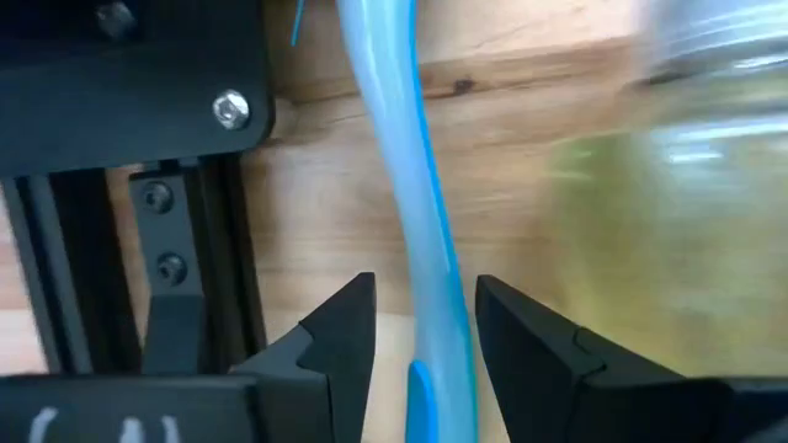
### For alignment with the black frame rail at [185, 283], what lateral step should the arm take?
left 7.0 centimeters

